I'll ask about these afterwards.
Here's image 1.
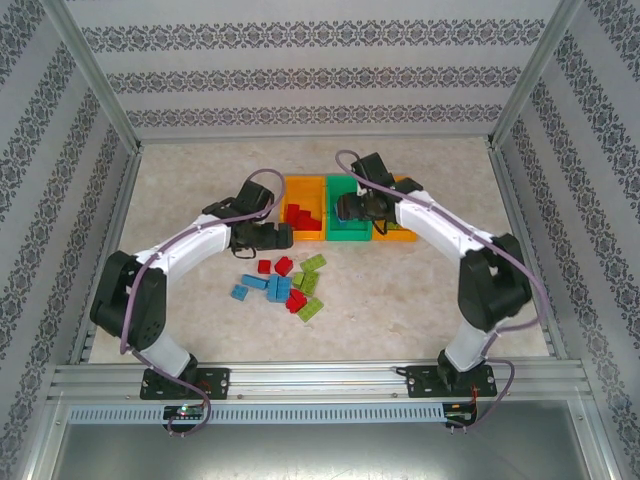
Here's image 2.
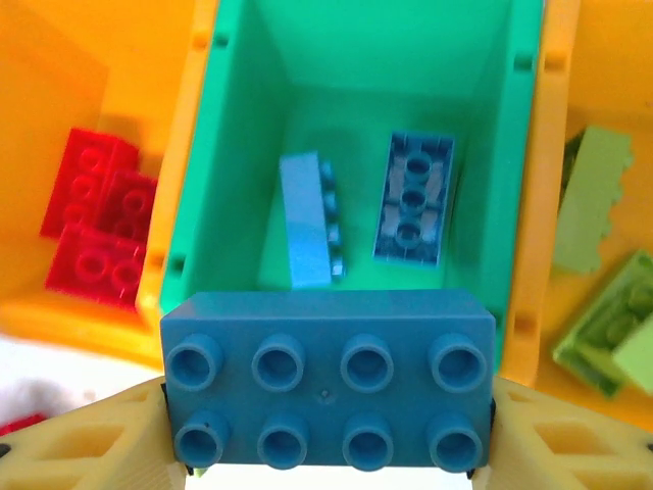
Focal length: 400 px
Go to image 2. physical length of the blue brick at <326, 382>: 6.3 centimetres
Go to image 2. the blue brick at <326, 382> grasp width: 3.5 centimetres
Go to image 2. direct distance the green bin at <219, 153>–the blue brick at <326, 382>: 11.0 centimetres
